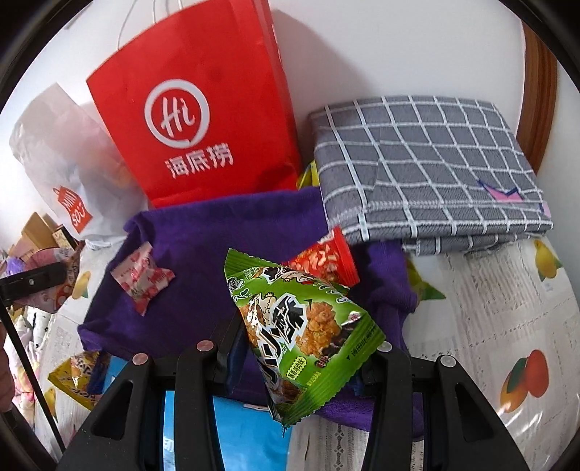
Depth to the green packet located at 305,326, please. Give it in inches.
2.9 inches
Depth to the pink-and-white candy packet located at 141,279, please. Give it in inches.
8.5 inches
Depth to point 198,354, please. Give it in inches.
2.8 inches
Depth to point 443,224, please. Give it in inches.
6.4 inches
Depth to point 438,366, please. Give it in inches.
2.5 inches
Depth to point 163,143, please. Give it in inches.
8.3 inches
